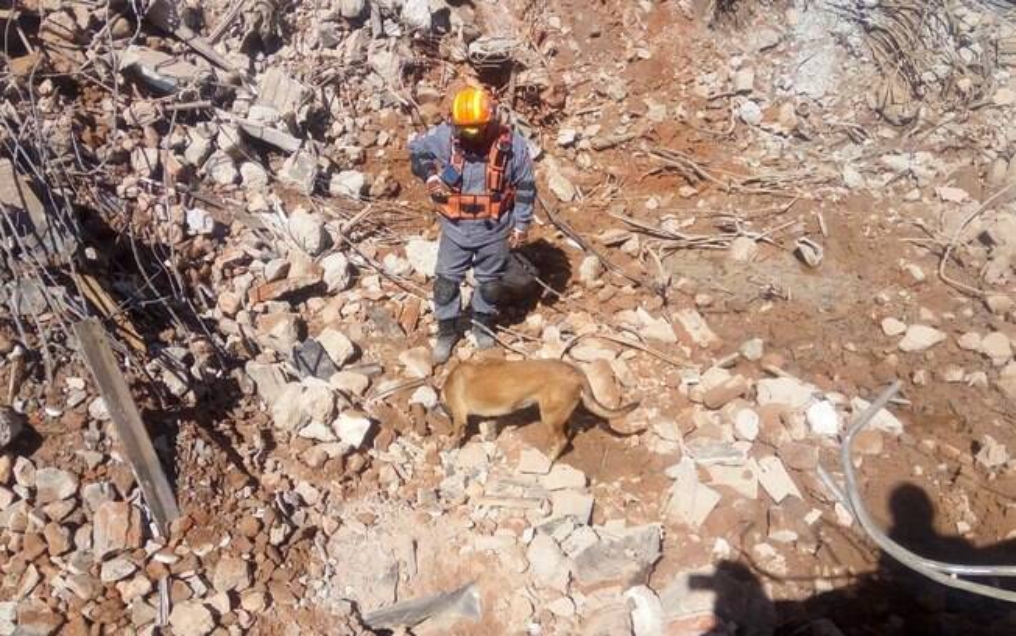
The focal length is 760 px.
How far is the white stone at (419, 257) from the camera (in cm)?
621.1
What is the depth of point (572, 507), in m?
4.695
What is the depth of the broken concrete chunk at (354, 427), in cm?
488.3
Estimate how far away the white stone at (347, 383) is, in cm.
527.3
